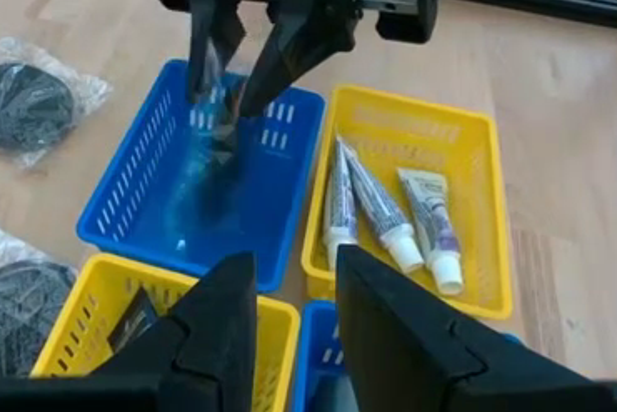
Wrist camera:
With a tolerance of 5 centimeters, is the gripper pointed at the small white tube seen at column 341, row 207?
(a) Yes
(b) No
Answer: (b) No
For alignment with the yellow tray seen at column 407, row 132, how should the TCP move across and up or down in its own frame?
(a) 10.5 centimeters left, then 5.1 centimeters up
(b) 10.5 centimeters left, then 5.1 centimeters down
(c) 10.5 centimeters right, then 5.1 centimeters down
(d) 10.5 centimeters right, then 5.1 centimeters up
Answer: (c) 10.5 centimeters right, then 5.1 centimeters down
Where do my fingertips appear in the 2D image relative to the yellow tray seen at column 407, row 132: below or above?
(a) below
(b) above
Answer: (a) below
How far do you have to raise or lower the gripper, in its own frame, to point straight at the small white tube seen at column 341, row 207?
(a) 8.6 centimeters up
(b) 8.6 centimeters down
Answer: (b) 8.6 centimeters down
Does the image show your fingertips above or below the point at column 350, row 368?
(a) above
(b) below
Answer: (a) above
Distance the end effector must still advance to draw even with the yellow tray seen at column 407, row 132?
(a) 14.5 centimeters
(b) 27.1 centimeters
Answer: (b) 27.1 centimeters
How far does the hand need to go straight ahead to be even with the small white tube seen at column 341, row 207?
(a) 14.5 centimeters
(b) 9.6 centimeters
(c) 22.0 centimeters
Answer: (c) 22.0 centimeters
